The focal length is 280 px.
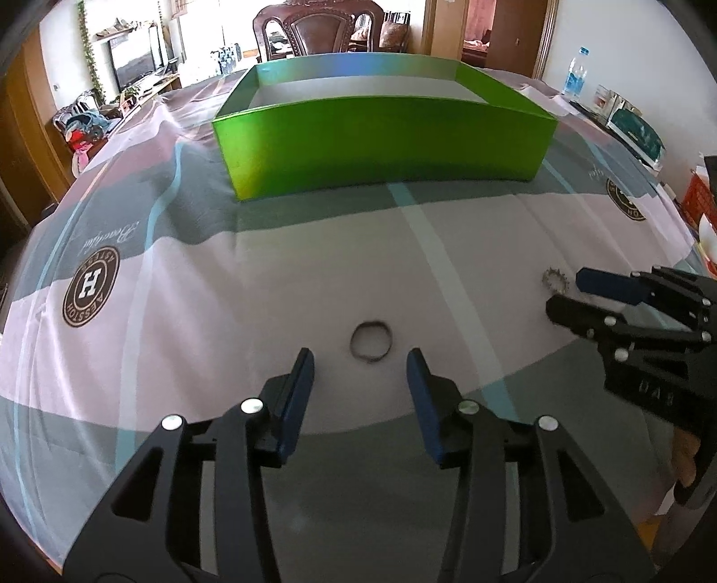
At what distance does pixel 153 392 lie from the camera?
0.11 m

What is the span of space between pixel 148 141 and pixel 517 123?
0.49m

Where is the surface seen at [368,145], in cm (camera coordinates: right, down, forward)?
(0.7, -9.6, 17.4)

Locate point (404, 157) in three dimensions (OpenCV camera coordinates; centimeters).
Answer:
(3.4, -9.4, 18.8)

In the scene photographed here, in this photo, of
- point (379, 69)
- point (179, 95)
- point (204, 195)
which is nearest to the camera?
point (204, 195)

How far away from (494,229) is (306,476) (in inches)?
7.63

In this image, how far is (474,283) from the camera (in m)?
0.16

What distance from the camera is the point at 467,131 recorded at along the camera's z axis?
171 millimetres

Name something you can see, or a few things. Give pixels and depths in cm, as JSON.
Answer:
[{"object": "tablecloth", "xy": [188, 314], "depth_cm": 13.9}]

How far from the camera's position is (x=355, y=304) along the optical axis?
0.483 ft

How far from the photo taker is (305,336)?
0.447 ft

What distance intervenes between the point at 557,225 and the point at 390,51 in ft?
8.52

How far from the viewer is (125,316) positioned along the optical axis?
0.448 feet

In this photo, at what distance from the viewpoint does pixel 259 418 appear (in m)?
0.07

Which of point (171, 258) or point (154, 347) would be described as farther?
point (171, 258)

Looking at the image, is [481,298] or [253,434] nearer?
[253,434]

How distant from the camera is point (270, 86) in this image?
0.27 metres

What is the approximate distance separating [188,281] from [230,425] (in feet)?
0.39
